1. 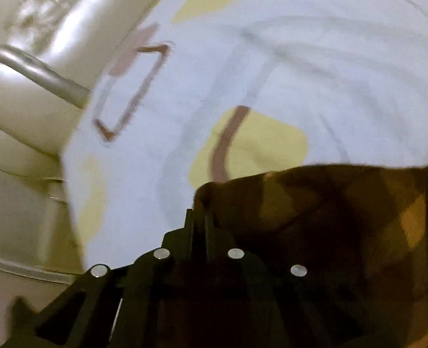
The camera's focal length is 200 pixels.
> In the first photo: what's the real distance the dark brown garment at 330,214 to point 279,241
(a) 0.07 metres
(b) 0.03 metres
(b)
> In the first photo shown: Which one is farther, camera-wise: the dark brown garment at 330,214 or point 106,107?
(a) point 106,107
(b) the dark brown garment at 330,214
(a)
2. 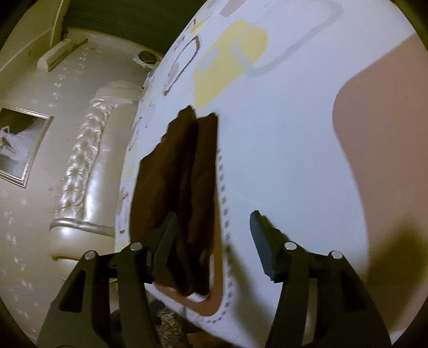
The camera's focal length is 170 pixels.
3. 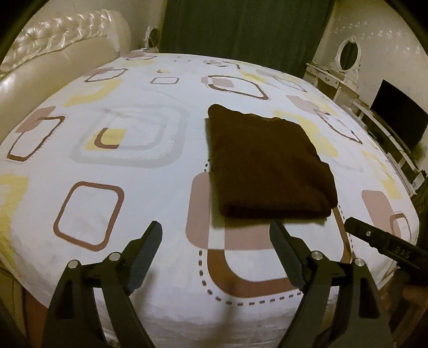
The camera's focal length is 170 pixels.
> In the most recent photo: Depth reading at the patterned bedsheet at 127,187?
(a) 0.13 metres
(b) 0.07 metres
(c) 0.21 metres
(c)
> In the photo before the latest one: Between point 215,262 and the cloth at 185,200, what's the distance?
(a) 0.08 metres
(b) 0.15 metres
(a)
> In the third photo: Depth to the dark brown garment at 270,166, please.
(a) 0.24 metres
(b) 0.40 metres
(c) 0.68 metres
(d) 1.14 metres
(a)
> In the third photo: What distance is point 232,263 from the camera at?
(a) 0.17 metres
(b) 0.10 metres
(a)
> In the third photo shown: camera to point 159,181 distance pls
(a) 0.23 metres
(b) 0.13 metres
(a)
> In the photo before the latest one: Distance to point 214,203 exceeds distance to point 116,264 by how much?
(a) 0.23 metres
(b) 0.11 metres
(b)
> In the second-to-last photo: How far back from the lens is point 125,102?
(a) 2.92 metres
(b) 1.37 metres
(b)
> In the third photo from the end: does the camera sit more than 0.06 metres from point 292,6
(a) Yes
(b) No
(a)
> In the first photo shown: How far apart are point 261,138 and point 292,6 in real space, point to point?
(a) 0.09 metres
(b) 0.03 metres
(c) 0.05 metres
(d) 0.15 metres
(d)
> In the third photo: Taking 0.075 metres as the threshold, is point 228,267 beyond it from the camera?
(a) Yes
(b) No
(a)
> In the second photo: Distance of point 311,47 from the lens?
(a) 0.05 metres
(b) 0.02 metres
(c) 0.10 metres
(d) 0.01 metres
(c)
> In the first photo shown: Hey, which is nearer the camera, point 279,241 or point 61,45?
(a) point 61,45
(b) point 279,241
(b)
